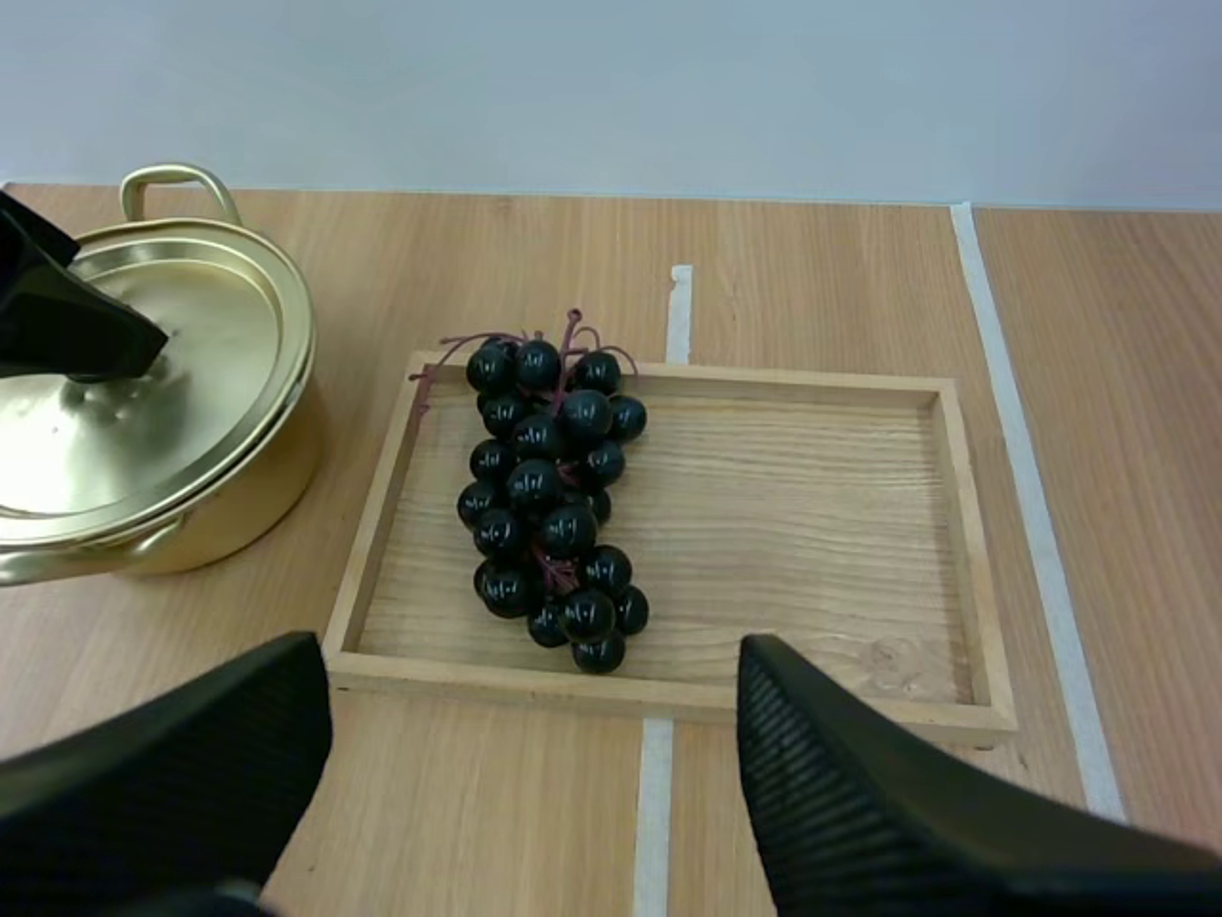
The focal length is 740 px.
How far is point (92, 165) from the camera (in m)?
0.468
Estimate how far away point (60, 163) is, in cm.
46.9
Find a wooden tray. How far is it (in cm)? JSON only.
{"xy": [799, 507], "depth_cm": 33.0}
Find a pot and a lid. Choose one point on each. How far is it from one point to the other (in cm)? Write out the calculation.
Pot: pixel (163, 434), depth ≈ 28.6 cm
Lid: pixel (100, 457), depth ≈ 28.0 cm
Gap in the image plane ≈ 2.3 cm
Depth gap = 28.6 − 28.0 = 0.6 cm
Distance = √(gap in the image plane² + depth gap²) = √(2.3² + 0.6²) = 2.4 cm
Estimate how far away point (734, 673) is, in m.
0.293
